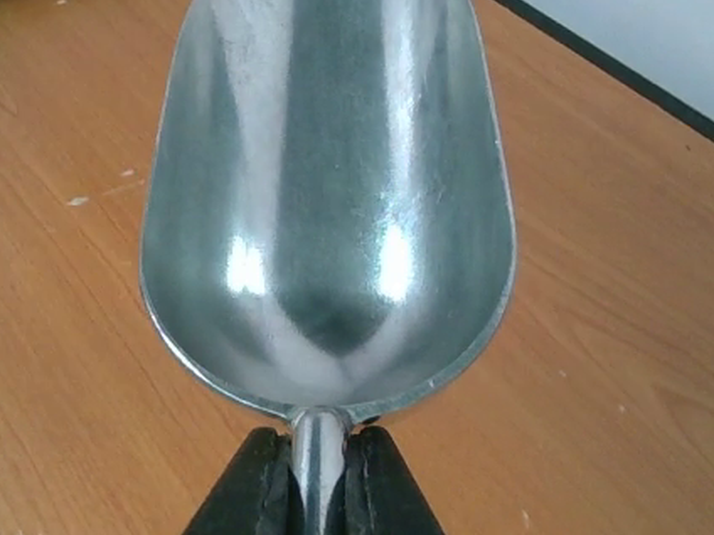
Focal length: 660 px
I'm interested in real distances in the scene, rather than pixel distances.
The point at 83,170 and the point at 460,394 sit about 29 centimeters from each other.
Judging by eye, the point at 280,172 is 12 centimeters from the camera.
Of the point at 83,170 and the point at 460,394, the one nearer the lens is the point at 460,394.
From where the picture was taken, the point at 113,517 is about 33 centimeters away.
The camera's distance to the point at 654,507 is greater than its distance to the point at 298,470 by 27 centimeters.
